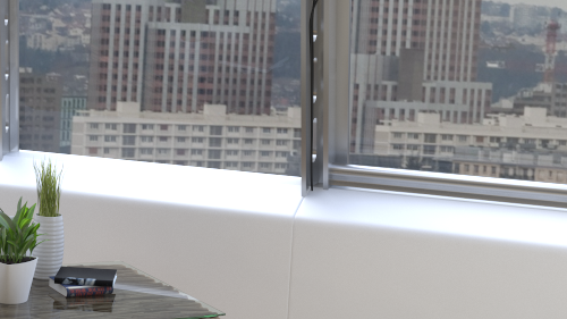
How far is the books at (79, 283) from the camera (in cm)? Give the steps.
Opposite edges: (50, 281), (114, 283)
Actual size ≈ 24.4 cm
Size in pixels = √((114 - 50)² + (283 - 281)²) = 64 px
Focal length ≈ 1010 px
Depth = focal length · actual size / size in pixels = 1010 · 24.4 / 64 = 385.1 cm
